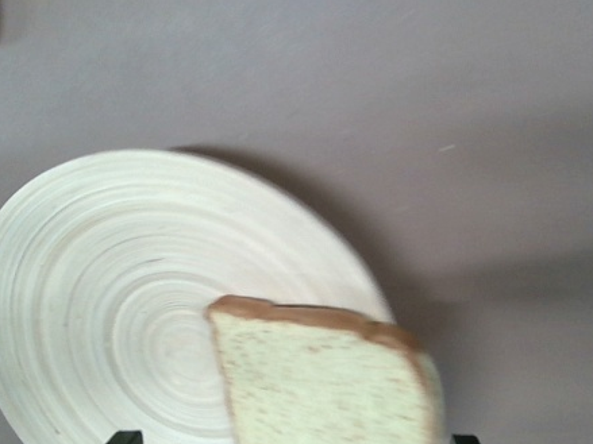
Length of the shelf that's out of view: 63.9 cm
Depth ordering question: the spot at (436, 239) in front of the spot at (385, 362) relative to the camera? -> No.
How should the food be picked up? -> Gently, without squashing it.
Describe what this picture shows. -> A slice of bread with a brown crust rests on a pale round plate with a ringed pattern, on a plain greyish surface.
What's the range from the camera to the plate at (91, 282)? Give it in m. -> 0.364 m.
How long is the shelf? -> The shelf is 63.9 cm long.
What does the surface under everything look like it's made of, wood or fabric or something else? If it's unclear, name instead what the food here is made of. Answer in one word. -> Bread
